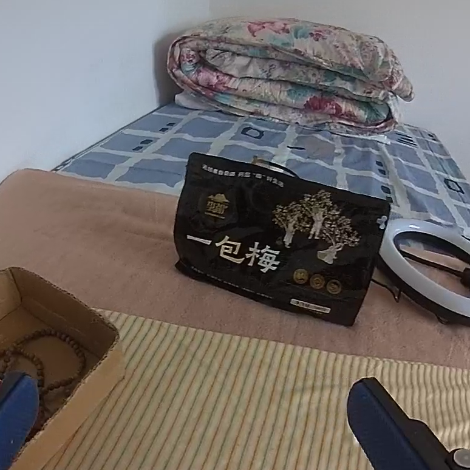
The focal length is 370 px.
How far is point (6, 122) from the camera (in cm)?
59.6
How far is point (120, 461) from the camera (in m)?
0.278
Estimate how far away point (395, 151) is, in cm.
96.9
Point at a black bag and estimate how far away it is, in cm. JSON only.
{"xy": [278, 246], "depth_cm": 40.9}
